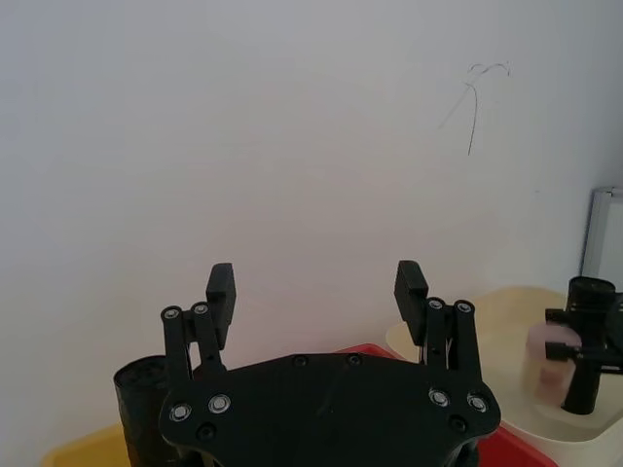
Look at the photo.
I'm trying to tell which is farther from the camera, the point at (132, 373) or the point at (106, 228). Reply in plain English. Between the point at (132, 373) and the point at (106, 228), the more distant from the lens is the point at (106, 228).
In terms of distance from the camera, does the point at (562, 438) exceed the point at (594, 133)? No.
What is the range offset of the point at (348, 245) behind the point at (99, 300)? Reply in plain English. The point at (348, 245) is more remote from the camera than the point at (99, 300) by 14.4 centimeters.
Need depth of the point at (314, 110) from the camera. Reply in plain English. Relative to the camera, the point at (314, 110) sits at a depth of 47.7 centimeters.
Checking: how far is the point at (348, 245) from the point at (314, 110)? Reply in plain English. The point at (348, 245) and the point at (314, 110) are 18.6 centimeters apart.
